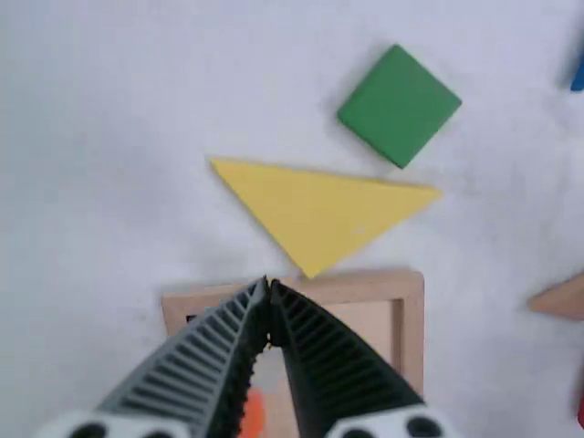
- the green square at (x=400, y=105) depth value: 156 millimeters
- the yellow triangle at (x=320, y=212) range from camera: 168 millimeters
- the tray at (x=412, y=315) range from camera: 186 millimeters
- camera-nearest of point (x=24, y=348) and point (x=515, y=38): point (x=515, y=38)
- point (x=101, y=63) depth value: 154 millimeters
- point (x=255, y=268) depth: 184 millimeters
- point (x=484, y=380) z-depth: 207 millimeters
